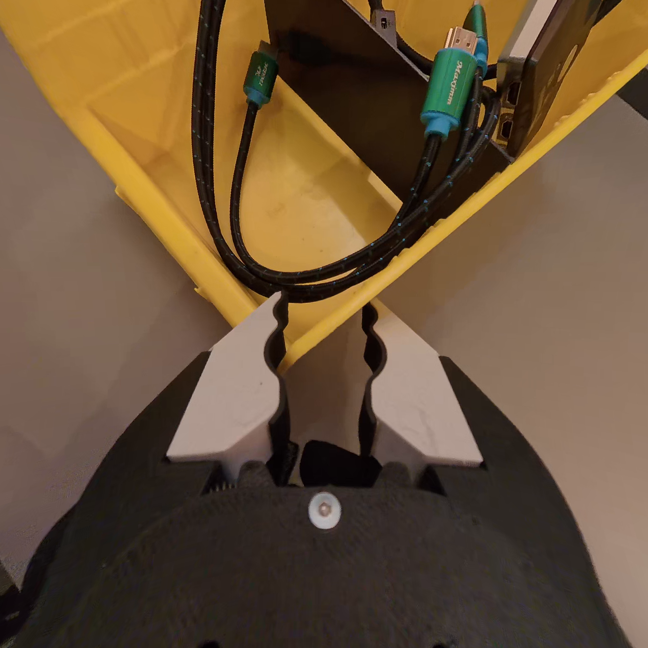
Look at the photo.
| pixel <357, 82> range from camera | 16 centimeters |
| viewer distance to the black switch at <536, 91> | 12 centimeters |
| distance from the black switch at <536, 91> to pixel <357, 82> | 10 centimeters |
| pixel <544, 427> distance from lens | 18 centimeters |
